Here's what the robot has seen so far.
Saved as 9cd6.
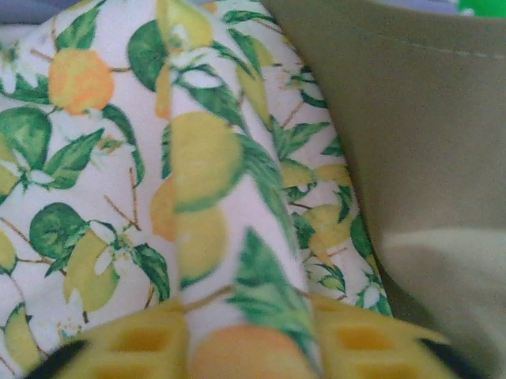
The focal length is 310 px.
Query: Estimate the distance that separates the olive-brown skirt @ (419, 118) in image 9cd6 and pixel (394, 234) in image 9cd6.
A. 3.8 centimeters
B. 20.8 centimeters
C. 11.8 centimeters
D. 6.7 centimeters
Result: A. 3.8 centimeters
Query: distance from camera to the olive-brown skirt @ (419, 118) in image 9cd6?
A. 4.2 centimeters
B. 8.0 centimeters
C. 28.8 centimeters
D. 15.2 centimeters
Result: B. 8.0 centimeters
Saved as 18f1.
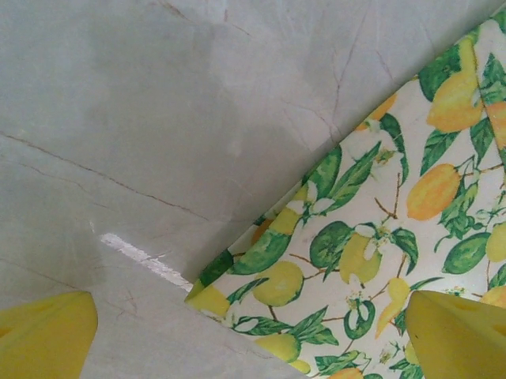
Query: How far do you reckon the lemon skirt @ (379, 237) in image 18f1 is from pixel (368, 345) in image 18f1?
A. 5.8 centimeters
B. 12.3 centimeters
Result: A. 5.8 centimeters
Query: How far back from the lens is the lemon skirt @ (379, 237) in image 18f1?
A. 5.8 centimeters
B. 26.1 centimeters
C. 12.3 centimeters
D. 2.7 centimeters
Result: C. 12.3 centimeters
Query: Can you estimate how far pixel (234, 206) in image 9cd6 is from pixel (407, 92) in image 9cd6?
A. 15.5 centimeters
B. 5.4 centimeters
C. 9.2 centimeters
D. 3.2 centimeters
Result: B. 5.4 centimeters
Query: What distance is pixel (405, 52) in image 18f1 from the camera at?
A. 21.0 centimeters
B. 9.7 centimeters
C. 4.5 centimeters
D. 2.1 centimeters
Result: B. 9.7 centimeters
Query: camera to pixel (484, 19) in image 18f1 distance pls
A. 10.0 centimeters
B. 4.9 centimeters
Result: A. 10.0 centimeters
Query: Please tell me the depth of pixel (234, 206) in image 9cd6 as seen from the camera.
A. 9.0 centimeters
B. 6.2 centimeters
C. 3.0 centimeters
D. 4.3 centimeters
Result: B. 6.2 centimeters
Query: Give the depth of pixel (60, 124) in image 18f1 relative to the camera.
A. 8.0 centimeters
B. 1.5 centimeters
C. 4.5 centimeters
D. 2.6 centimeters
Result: A. 8.0 centimeters
